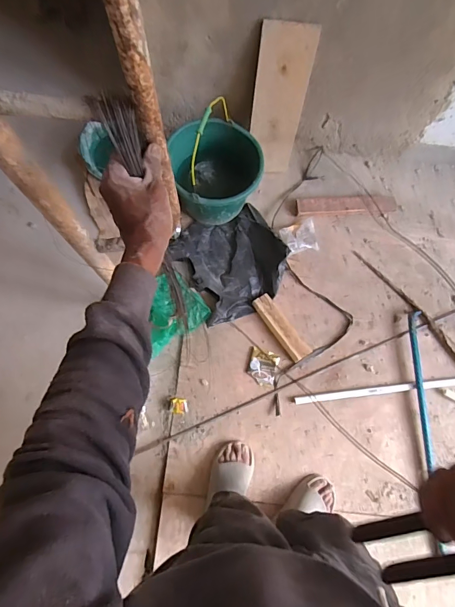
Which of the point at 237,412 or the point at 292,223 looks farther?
the point at 292,223

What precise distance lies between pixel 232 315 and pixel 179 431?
0.388 metres

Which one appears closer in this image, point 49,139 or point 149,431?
point 149,431

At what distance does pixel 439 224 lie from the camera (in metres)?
1.390

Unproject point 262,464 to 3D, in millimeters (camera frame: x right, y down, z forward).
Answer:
(104, 477, 1178)

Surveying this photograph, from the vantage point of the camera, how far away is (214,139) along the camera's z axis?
1241 millimetres

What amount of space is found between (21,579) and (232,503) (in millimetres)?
546

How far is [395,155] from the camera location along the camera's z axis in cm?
140.9

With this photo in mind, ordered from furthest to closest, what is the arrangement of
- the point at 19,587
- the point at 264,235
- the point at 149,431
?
the point at 264,235 > the point at 149,431 > the point at 19,587

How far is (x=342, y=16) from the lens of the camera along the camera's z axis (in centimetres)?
95.9

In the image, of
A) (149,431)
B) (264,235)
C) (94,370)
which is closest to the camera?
(94,370)

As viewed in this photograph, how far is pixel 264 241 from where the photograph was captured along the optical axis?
131.0cm

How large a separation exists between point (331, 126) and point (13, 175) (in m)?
1.120

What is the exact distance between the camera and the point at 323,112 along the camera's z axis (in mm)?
1276

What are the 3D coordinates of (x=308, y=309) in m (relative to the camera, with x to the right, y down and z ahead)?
(0.264, 0.020, 1.294)

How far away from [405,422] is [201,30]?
1252mm

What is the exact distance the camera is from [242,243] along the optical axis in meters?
1.332

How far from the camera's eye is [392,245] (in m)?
1.321

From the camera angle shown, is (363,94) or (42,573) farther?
(363,94)

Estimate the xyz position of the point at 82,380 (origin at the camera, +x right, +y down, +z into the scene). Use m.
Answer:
(-0.119, 0.062, 0.325)

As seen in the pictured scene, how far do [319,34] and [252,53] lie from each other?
6.90 inches

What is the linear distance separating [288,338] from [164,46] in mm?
916

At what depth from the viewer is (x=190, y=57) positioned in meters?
1.140
